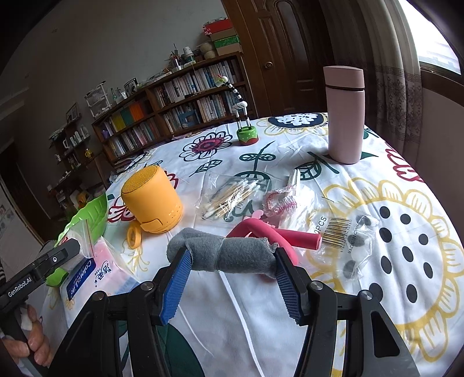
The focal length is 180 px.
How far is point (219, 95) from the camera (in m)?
1.249
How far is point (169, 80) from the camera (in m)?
1.159
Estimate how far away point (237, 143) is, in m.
0.399
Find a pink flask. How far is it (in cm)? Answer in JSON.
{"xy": [344, 81], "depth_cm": 16.3}
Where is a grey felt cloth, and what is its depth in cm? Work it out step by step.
Pixel: (213, 253)
Endpoints: (219, 270), (224, 237)
Apparent size = √((224 - 219)² + (270 - 237)²) = 33 px
Physical size ≈ 2.3 cm
Depth = focal length · physical size / apparent size = 180 · 2.3 / 33 = 12.5 cm
